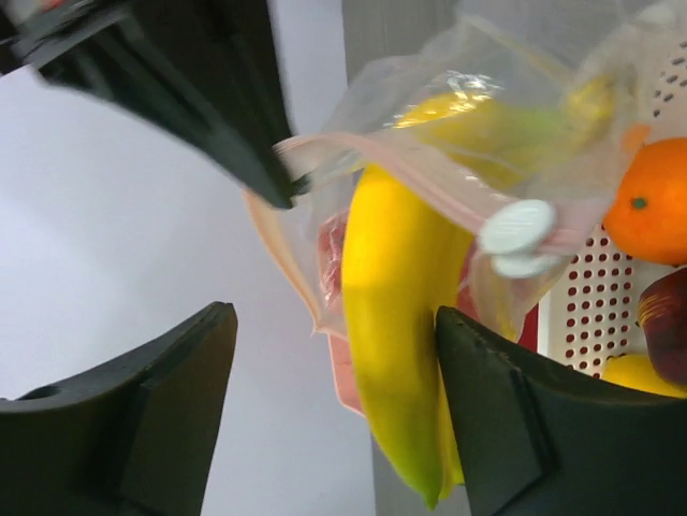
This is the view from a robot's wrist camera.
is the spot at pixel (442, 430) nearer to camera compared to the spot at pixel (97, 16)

nope

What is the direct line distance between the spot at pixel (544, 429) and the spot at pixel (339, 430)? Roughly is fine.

78 centimeters

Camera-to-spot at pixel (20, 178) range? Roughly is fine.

57 centimeters

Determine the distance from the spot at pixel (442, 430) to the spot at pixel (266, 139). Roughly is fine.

11 centimeters

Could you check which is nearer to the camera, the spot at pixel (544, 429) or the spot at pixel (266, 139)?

the spot at pixel (544, 429)

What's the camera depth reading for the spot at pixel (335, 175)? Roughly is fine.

15 centimeters

